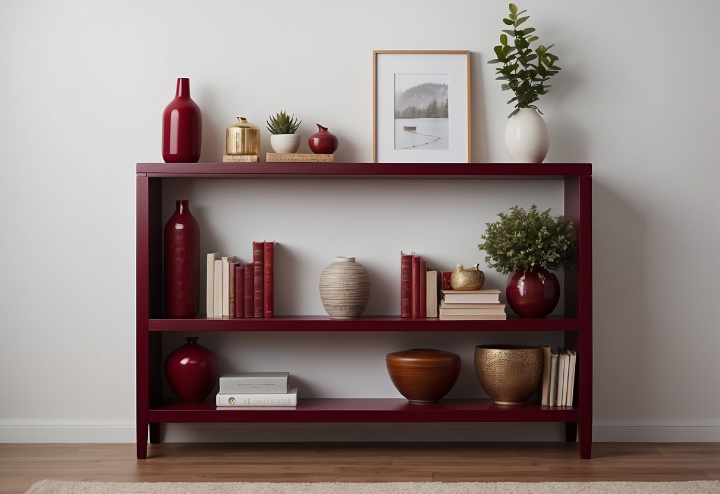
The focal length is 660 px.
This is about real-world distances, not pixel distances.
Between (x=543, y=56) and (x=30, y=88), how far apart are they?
7.50 ft

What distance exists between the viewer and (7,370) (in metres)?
2.98

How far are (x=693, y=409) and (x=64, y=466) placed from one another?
2724 millimetres

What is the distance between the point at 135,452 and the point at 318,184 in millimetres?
1412

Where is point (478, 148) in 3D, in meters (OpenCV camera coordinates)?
(0.53, -0.45, 2.97)

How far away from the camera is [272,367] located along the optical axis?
2.98 m

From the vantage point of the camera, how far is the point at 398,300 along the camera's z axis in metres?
2.98

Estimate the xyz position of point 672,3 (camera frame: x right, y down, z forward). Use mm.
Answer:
(1413, -1098, 2969)

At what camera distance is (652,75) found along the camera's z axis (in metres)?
2.97

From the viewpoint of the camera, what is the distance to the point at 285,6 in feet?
9.75

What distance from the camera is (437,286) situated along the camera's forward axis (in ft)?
9.42

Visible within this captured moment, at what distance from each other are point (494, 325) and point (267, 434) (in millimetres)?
1135

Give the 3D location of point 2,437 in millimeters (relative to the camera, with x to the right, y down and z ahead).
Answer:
(-1610, 857, 2961)

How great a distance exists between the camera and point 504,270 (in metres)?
2.73

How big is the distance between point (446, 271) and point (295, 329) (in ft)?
2.28

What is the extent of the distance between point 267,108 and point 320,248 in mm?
676

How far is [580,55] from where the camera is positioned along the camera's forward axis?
117 inches

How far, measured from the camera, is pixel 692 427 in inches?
117
